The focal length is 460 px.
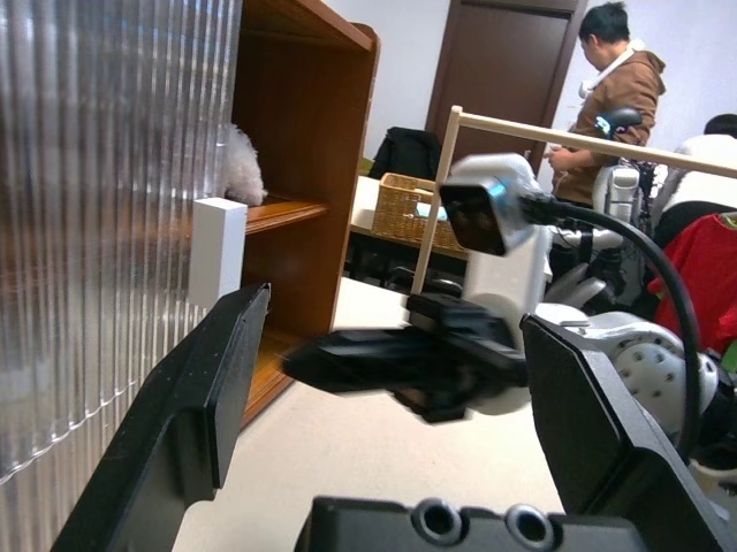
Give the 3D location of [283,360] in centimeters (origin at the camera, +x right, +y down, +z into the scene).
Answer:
(-3.6, 3.6, 19.7)

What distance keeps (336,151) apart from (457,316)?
0.26m

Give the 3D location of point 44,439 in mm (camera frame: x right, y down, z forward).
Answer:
(-135, 68, 187)

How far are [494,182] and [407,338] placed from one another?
0.271 ft

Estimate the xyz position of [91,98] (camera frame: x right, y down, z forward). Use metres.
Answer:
(-0.103, -0.067, 0.168)

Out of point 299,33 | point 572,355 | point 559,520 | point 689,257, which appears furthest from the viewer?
point 689,257

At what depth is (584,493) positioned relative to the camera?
8.1 cm

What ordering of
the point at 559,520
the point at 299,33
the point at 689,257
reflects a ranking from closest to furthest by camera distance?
1. the point at 559,520
2. the point at 299,33
3. the point at 689,257

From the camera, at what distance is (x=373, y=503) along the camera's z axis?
0.194ft

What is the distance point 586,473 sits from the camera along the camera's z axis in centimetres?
8.0

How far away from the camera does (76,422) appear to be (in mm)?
201

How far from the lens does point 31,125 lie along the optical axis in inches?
5.93

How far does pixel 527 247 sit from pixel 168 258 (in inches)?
7.21

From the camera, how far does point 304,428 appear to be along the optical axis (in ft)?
1.26

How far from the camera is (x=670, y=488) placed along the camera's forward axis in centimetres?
6.7

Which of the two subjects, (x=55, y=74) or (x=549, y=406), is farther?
(x=55, y=74)

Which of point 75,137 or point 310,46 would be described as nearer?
point 75,137

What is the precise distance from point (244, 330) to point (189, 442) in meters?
0.02

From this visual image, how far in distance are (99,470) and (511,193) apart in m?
0.19

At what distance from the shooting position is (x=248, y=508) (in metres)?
0.30

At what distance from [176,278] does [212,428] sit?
0.19 m

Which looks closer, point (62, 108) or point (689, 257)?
point (62, 108)

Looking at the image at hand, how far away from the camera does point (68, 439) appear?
19.8 centimetres
